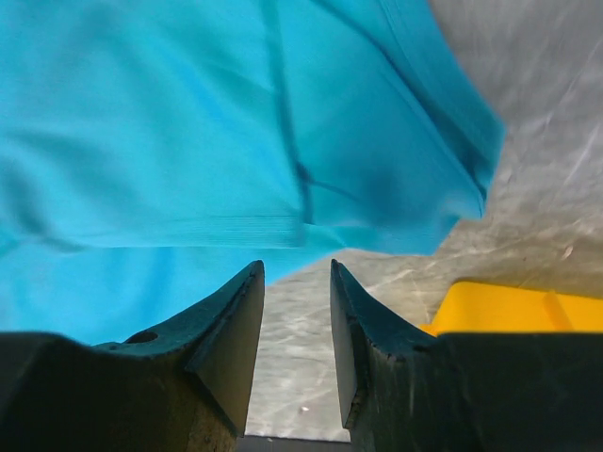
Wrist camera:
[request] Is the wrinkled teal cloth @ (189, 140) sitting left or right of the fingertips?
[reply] left
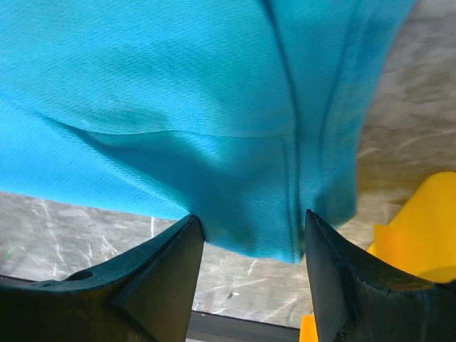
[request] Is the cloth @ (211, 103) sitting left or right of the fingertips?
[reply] left
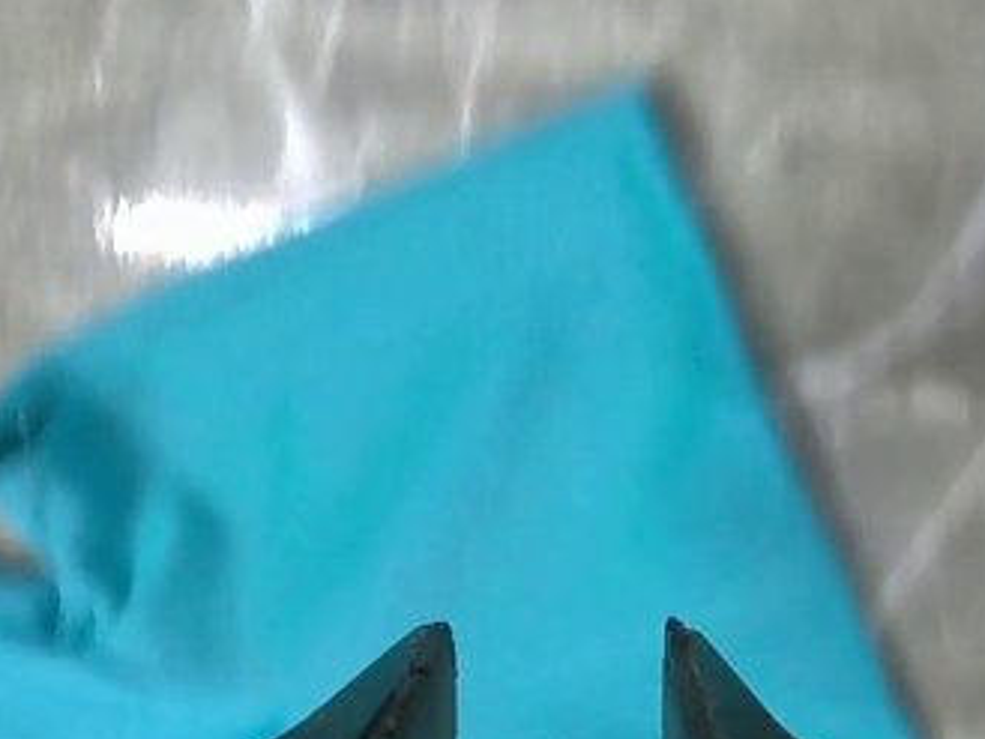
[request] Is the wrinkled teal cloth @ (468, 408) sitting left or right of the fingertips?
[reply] left
